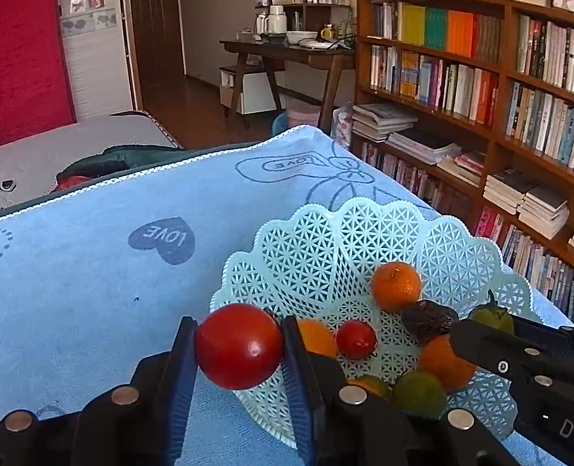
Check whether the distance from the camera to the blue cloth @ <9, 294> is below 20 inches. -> yes
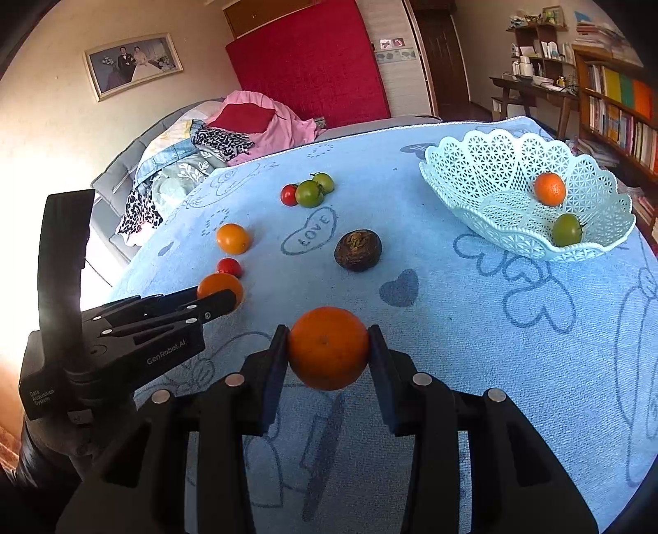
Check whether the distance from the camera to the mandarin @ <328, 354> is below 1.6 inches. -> no
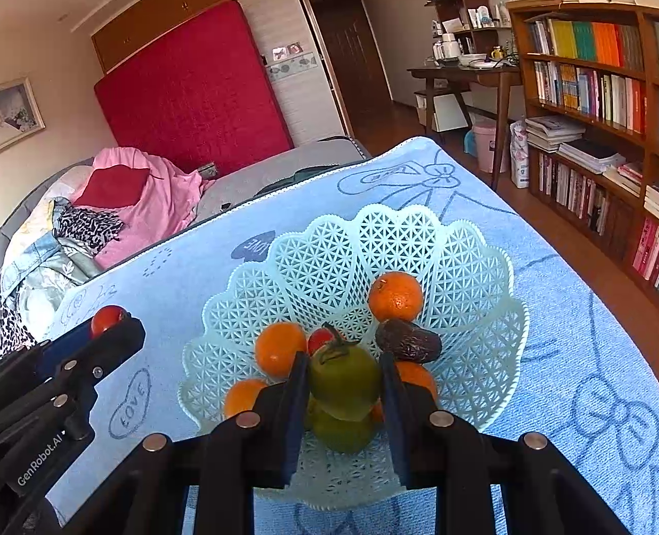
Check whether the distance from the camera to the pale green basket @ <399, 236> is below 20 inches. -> yes
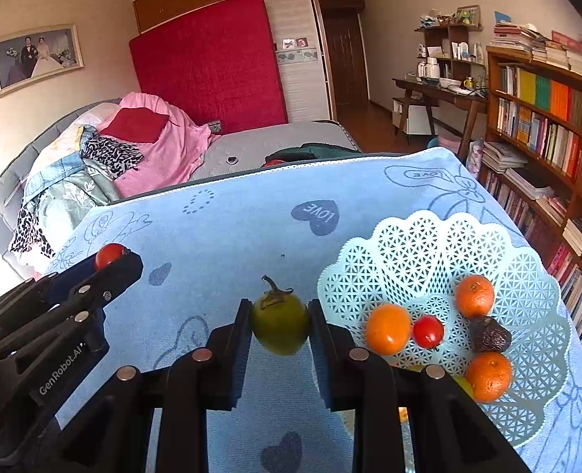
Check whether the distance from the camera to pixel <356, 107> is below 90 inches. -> no
